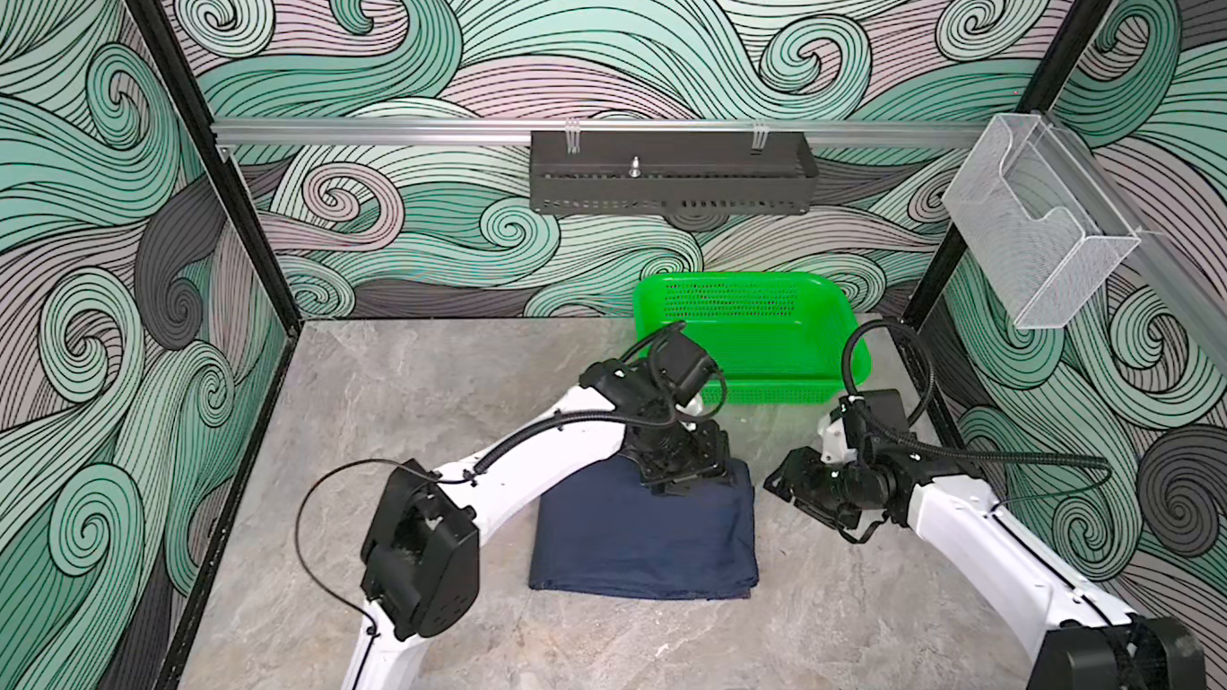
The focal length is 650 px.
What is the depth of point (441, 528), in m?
0.498
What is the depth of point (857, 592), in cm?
90.6
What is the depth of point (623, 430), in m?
0.616
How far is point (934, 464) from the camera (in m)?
0.618
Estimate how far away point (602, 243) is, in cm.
117.3
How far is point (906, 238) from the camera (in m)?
1.163
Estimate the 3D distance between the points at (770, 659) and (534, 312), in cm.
73.8
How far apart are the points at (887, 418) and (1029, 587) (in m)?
0.237
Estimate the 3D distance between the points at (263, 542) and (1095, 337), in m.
1.184
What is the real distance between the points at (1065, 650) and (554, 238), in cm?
92.5
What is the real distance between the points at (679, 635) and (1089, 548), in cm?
55.7
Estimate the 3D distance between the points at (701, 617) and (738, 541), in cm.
11.4
